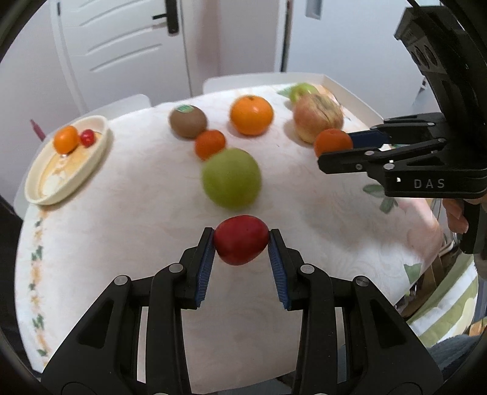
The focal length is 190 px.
1. Does the kiwi fail to be nearer the camera than the green fruit at (x=230, y=174)? Answer in JSON.
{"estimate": "yes"}
2. Assuming identical actual sizes, which would cover fewer pixels: the kiwi or the green fruit at (x=230, y=174)? Answer in JSON.
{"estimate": "the kiwi"}
